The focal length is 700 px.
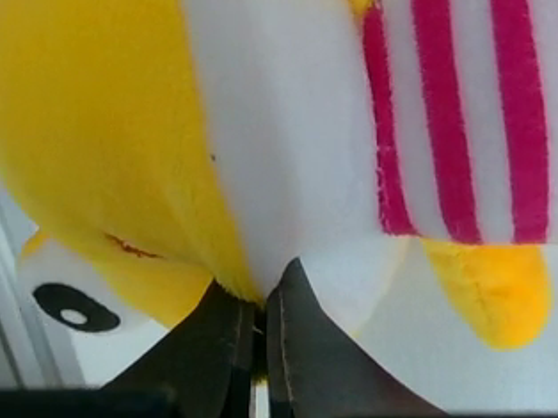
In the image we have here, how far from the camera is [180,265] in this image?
0.415 ft

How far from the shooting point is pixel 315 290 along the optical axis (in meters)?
0.129

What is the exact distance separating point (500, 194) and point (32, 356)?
216 mm

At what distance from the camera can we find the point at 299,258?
0.397 ft

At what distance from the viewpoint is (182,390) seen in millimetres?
79

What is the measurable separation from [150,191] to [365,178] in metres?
0.039

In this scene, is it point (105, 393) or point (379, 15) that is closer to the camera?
point (105, 393)

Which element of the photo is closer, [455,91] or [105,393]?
[105,393]

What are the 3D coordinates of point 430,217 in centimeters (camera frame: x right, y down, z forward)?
(2.8, 0.2, 13.0)

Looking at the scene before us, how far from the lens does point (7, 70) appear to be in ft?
0.389

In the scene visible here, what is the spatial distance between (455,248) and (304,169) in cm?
5.8

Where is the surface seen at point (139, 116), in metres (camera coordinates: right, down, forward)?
(-0.022, -0.015, 0.108)

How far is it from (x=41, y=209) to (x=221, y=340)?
0.181 ft

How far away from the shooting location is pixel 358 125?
4.71 inches

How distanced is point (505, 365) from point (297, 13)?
158 millimetres

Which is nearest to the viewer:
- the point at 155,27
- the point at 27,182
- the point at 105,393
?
the point at 105,393

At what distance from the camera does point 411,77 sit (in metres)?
0.117

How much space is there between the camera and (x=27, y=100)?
11.9 centimetres

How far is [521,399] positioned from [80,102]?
17.9 centimetres

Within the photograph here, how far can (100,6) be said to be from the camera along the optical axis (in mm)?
107

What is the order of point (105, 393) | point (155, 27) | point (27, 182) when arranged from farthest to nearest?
point (27, 182), point (155, 27), point (105, 393)

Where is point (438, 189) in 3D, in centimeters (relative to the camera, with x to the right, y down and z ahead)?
(2.8, -0.4, 12.5)
